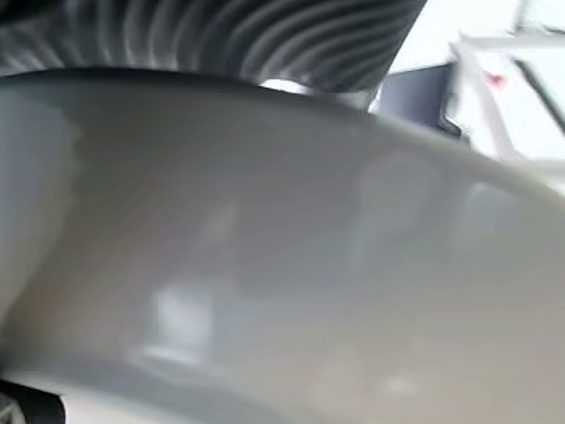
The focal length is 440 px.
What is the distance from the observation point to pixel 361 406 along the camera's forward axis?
70mm

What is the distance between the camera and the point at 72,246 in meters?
0.071

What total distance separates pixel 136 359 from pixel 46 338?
0.059 feet

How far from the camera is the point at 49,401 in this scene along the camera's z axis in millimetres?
78

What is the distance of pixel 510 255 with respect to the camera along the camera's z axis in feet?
0.246

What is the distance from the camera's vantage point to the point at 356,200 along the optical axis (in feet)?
0.235

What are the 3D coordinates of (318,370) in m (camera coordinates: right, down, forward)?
(0.006, 0.026, 0.070)

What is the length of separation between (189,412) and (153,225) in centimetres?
3.1

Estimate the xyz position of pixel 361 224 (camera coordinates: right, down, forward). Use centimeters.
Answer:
(1.2, 0.2, 7.2)

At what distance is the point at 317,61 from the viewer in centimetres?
7.5

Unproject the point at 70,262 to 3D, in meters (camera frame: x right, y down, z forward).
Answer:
(-0.036, 0.008, 0.071)

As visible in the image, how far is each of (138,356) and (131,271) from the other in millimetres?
14

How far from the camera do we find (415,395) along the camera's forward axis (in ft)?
0.237

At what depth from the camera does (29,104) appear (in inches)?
2.81

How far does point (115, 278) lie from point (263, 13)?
46 millimetres

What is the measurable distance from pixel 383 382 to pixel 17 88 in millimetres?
78

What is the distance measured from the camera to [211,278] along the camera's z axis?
7.0cm

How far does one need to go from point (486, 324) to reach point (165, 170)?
0.058 meters
